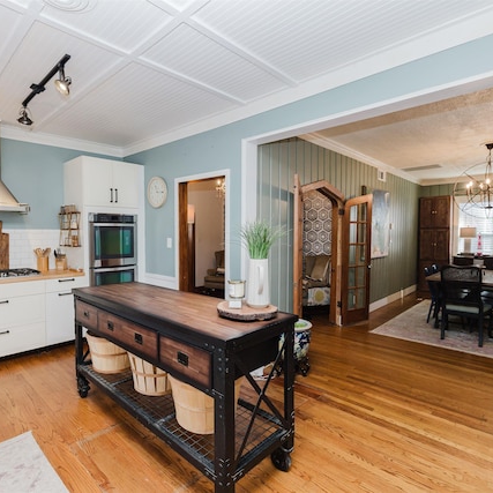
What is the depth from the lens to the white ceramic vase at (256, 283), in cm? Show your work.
Opposite edges: (258, 258), (257, 308)
Physical size parallel to the image plane: about 29.1 cm
Size in pixels = sqrt((258 - 257)^2 + (308 - 258)^2) = 50 px
Focal length: about 330 px
Depth = focal length * physical size / size in pixels = 330 * 29.1 / 50 = 192.1 cm
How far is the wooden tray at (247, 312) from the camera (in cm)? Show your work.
Opposite edges: (216, 309), (277, 314)
Physical size parallel to the image plane: about 34.7 cm
Size in pixels = sqrt((277 - 216)^2 + (314 - 309)^2) = 61 px
Depth = focal length * physical size / size in pixels = 330 * 34.7 / 61 = 187.7 cm
